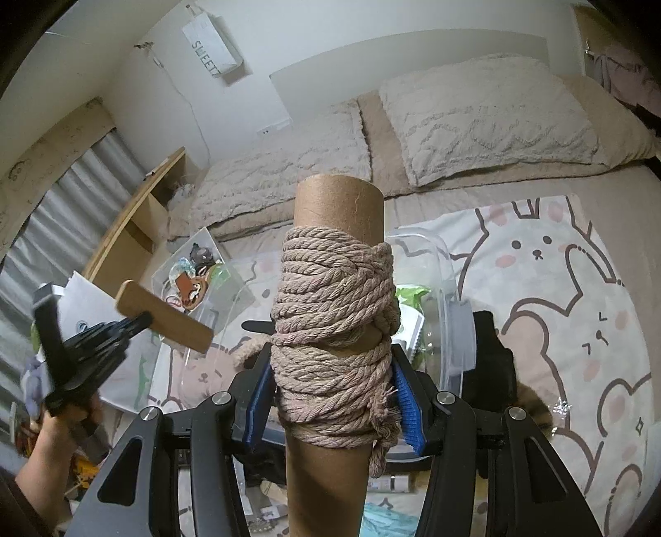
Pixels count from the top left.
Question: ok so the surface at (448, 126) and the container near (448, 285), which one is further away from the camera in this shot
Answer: the surface at (448, 126)

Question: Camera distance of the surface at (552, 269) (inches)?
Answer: around 14.7 inches

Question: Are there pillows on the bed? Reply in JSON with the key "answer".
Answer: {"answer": "yes"}

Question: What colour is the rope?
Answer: Beige

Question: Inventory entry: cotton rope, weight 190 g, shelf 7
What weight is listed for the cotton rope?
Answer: The listed weight is 190 g.

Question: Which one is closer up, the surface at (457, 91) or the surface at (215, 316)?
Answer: the surface at (215, 316)

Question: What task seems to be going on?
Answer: Someone is using hand-held grippers to handle a cardboard tube wrapped with rope.

